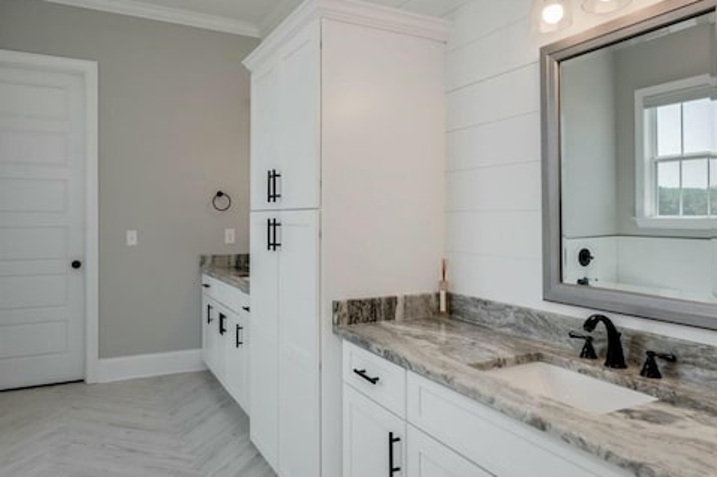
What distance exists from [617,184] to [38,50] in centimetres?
389

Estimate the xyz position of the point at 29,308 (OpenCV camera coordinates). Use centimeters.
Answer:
(-243, 52, 373)

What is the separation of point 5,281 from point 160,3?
7.76 ft

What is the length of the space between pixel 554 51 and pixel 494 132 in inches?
15.0

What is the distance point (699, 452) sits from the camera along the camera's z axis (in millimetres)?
972

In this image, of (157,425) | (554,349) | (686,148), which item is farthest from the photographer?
(157,425)

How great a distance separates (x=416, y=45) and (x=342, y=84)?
0.43 m

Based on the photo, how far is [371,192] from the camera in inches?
81.8

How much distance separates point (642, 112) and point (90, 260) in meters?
3.68

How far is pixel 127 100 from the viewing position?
386 centimetres

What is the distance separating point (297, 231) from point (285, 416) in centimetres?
85

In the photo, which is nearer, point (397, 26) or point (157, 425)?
point (397, 26)

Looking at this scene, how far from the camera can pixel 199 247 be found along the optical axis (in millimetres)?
4160

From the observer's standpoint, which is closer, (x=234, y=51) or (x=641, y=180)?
(x=641, y=180)

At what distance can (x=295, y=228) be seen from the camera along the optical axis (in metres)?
2.16

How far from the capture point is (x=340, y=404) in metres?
2.04

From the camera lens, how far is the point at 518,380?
1.63 m

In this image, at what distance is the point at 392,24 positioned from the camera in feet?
6.81

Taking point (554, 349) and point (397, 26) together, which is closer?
point (554, 349)

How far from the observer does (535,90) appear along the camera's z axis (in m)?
1.82

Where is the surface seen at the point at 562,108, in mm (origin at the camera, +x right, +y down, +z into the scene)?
(687, -442, 1717)

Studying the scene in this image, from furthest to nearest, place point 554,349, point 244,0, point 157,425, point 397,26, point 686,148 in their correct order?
point 244,0
point 157,425
point 397,26
point 554,349
point 686,148

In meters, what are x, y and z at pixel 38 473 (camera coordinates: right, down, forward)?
(-1.60, 1.17, 2.57)
